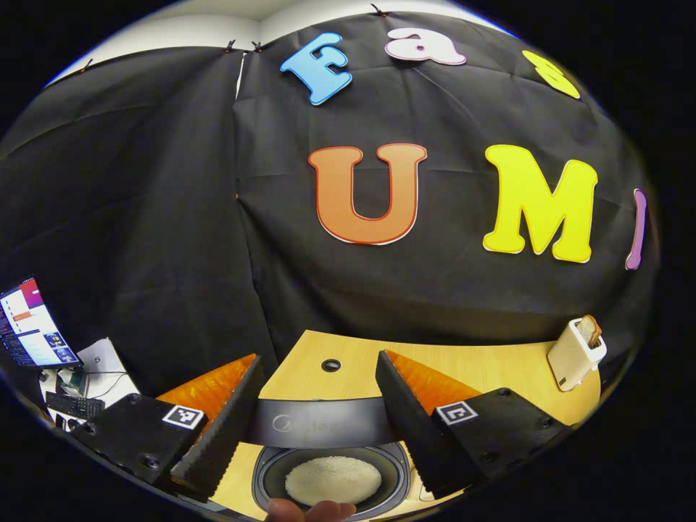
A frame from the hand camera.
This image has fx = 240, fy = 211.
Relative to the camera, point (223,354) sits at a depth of 29 in.
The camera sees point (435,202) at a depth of 20 in.
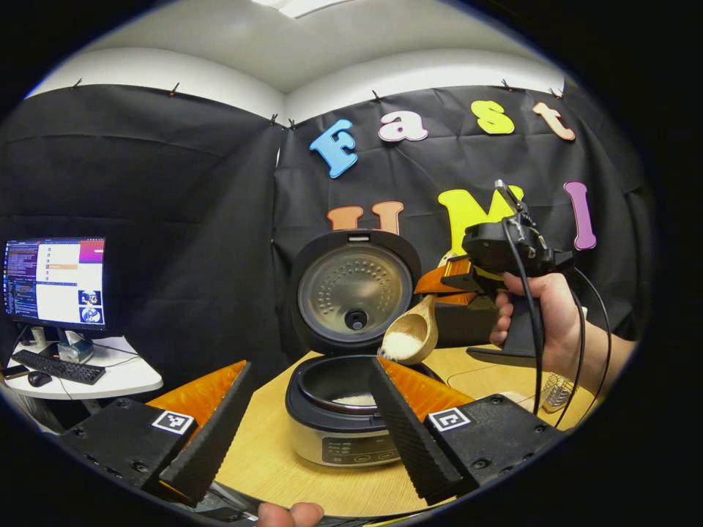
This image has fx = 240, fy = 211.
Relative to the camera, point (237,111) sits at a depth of 33 in.
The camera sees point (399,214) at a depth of 33 in.
